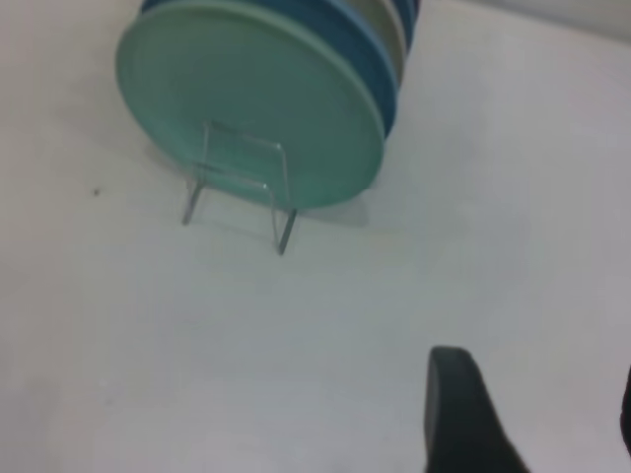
From the viewpoint of this photo, pixel [461, 252] is 52 cm away.
From the viewpoint of this photo, pixel [324, 390] is 46 cm away.
From the viewpoint of this photo, pixel [141, 423] is 44 cm away.
